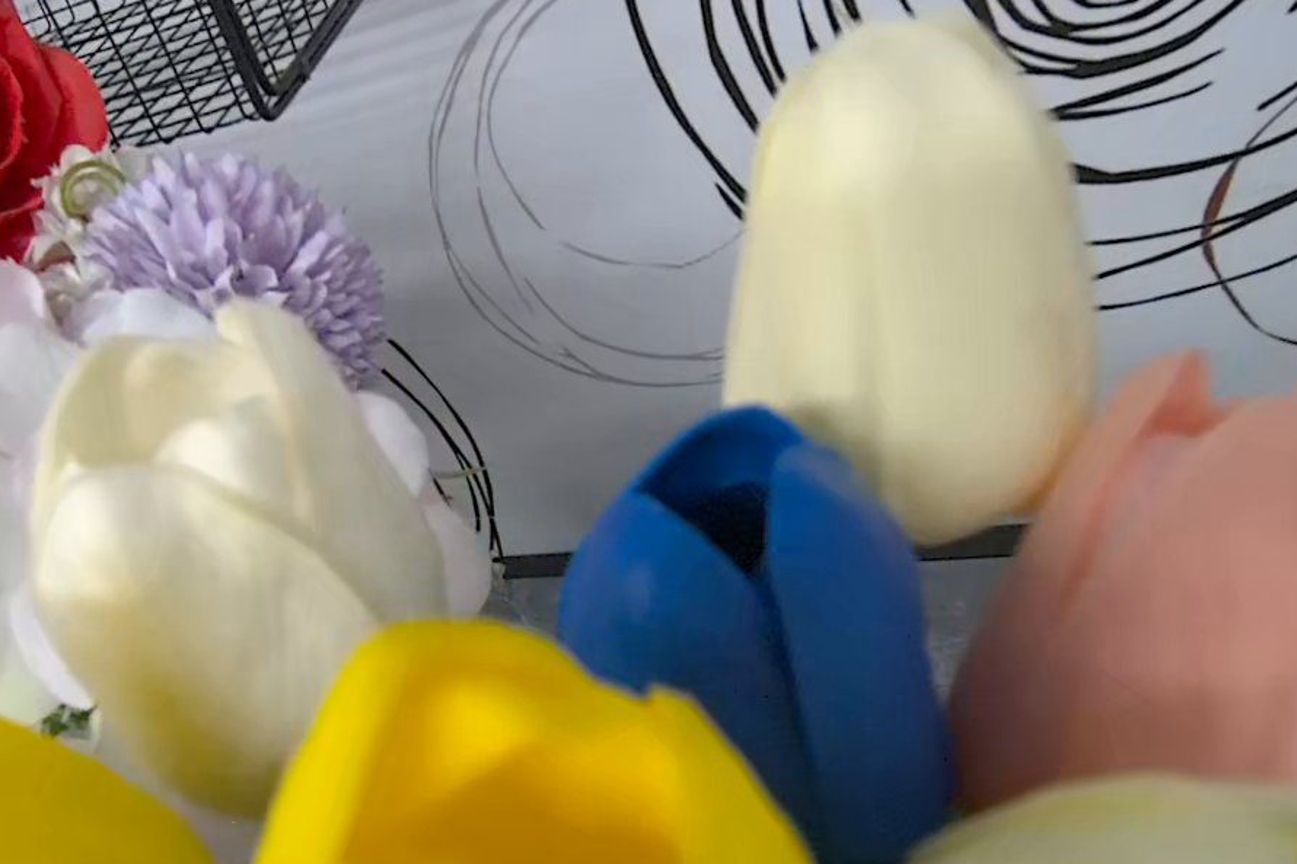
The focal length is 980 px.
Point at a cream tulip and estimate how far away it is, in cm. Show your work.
Pixel: (911, 302)
Opposite edges: (742, 250), (1094, 304)
Size in pixels = √((1094 - 742)² + (304 - 250)²) = 356 px
Real size ≈ 2.9 cm
Distance from the camera = focal length × real size / size in pixels = 980 × 2.9 / 356 = 8.0 cm
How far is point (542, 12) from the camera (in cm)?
39.3
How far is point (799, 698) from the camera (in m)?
0.069
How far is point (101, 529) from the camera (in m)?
0.074
